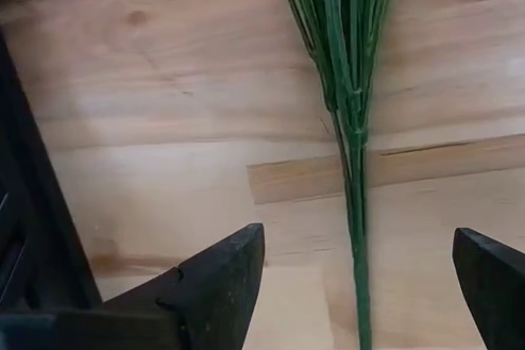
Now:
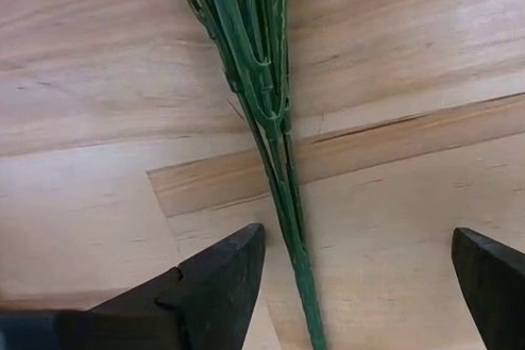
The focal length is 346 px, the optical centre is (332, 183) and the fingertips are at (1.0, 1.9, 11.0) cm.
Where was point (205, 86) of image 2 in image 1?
[304, 104]
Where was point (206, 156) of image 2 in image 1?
[297, 158]
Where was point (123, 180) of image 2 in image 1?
[228, 171]
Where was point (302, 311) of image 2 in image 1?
[355, 298]
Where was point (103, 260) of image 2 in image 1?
[199, 234]
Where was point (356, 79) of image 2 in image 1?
[422, 108]
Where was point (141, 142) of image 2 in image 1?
[248, 142]
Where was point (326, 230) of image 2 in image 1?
[385, 227]
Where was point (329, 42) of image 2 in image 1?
[405, 78]
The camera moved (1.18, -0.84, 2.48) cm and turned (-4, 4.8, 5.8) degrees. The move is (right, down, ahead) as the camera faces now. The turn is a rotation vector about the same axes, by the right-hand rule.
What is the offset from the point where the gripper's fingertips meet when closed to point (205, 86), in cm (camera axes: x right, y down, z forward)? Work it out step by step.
In image 1: (304, 104)
Lens distortion: small
Corrected for the turn = (304, 104) rotated by (4, -4.8, -5.8) degrees = (264, 82)
Parallax in x = 264 - 205 = 59 px
Pixels from centre = 264 - 332 = -68 px
Depth = (focal length * move right - pixels from centre * move ahead) / parallax = (346 * 1.18 - (-68) * 2.48) / 59 = (408.28 - (-168.64)) / 59 = 576.92 / 59 = 9.8 cm
Right of the camera = (x - centre x) * depth / focal length = (205 - 332) * 9.8 / 346 = -3.6 cm
Down from the camera = (y - centre y) * depth / focal length = (86 - 183) * 9.8 / 346 = -2.7 cm
Offset = (right, down, depth) - fingertips = (-3.6, -2.7, 9.8) - (1.0, 1.9, 11.0) = (-4.6, -4.6, -1.2) cm
If I closed now, would that point be between the fingertips? no
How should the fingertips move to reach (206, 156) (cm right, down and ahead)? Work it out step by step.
In image 1: (297, 158)
Lens distortion: small
Corrected for the turn = (297, 158) rotated by (4, -4.8, -5.8) degrees = (263, 138)
Parallax in x = 263 - 206 = 57 px
Pixels from centre = 263 - 332 = -69 px
Depth = (focal length * move right - pixels from centre * move ahead) / parallax = (346 * 1.18 - (-69) * 2.48) / 57 = (408.28 - (-171.12)) / 57 = 579.4 / 57 = 10.2 cm
Right of the camera = (x - centre x) * depth / focal length = (206 - 332) * 10.2 / 346 = -3.7 cm
Down from the camera = (y - centre y) * depth / focal length = (156 - 183) * 10.2 / 346 = -0.8 cm
Offset = (right, down, depth) - fingertips = (-3.7, -0.8, 10.2) - (1.0, 1.9, 11.0) = (-4.7, -2.7, -0.8) cm
If I closed now, would that point be between the fingertips? no
